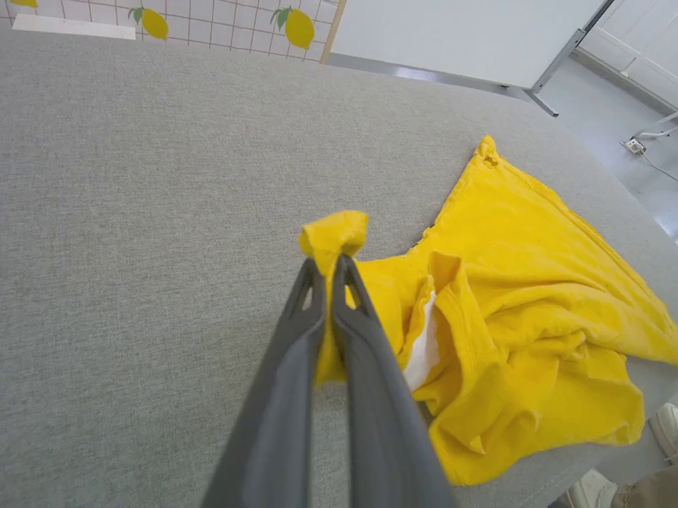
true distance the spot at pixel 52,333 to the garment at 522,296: 287 mm
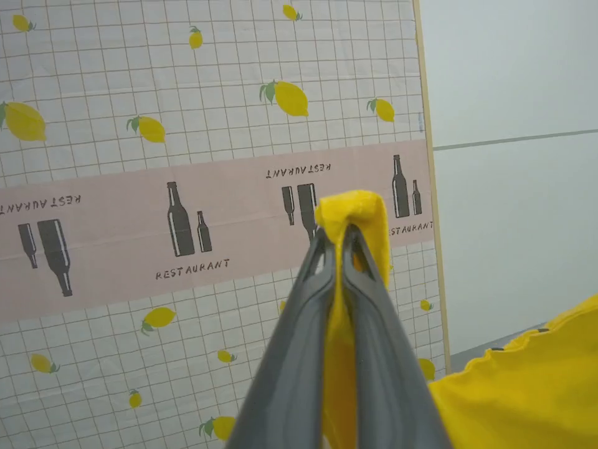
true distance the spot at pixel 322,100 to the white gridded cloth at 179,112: 348 mm
